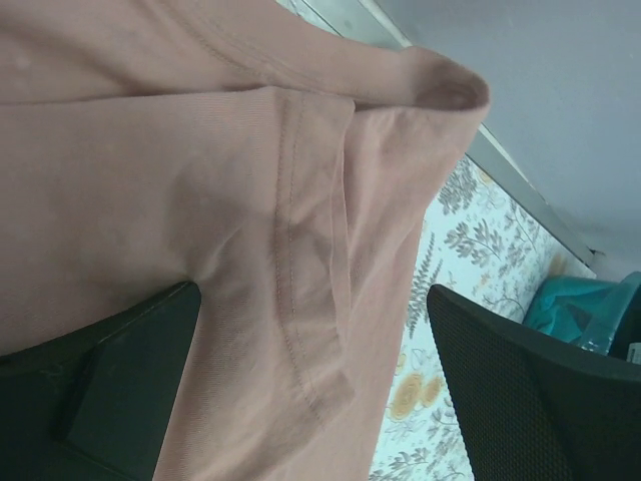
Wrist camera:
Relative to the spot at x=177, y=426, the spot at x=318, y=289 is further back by 3 centimetres.
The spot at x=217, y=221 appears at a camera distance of 14 centimetres.
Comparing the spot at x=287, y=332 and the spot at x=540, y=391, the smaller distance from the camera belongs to the spot at x=540, y=391.
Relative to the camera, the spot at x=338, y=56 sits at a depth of 17 centimetres.
